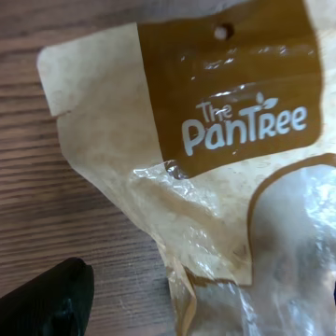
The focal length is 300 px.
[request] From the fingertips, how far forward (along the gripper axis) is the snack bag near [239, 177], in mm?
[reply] 38
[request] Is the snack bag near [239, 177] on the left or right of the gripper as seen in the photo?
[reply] right
